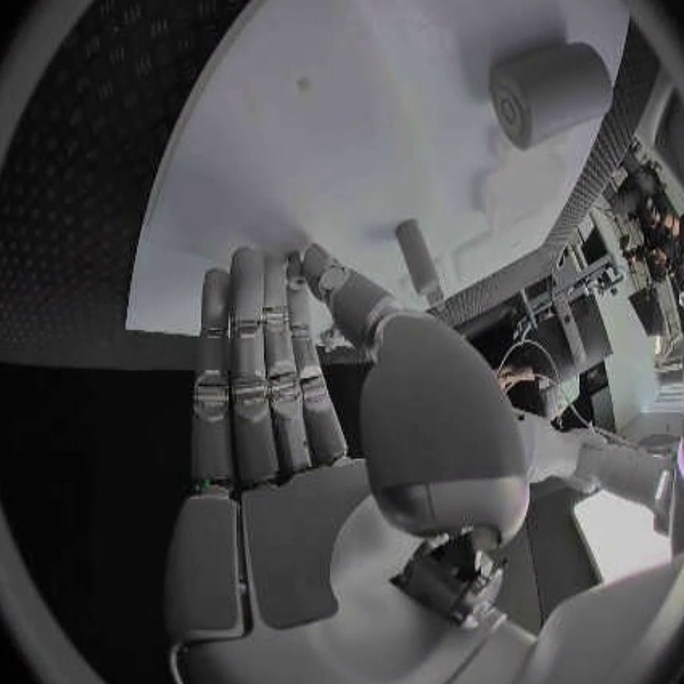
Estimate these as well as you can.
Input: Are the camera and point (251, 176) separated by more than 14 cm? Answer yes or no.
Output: No.
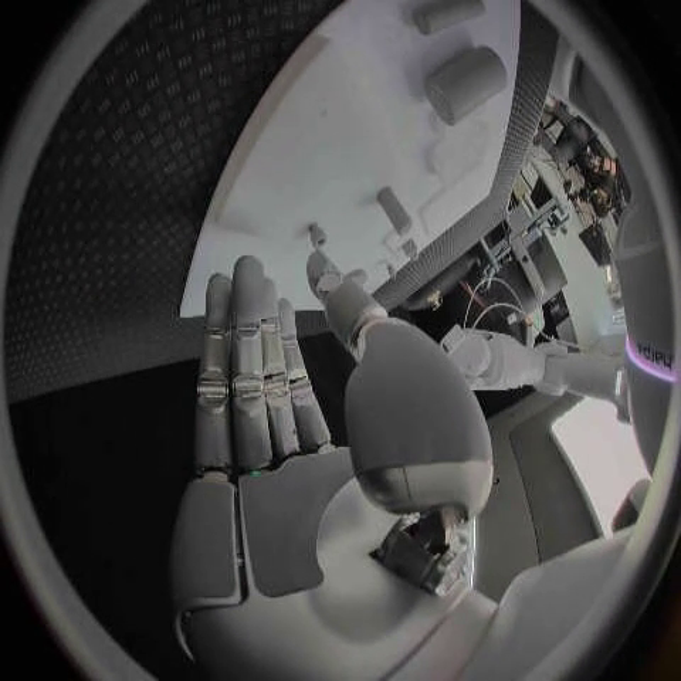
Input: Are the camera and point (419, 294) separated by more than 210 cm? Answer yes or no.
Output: No.
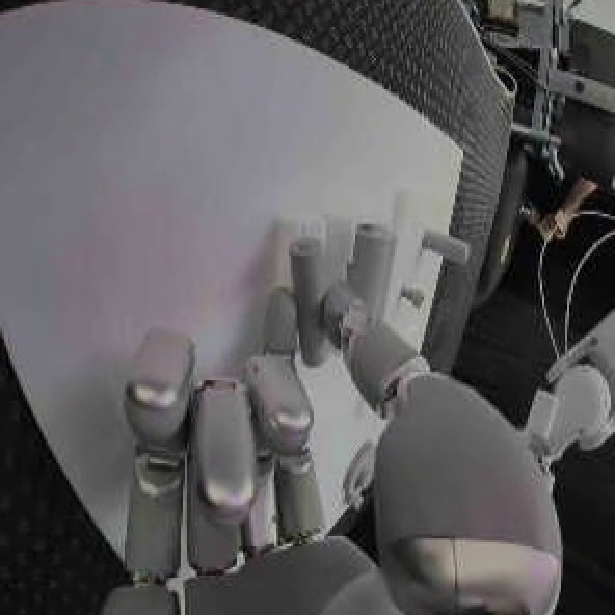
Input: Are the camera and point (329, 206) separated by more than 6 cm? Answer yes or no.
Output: Yes.
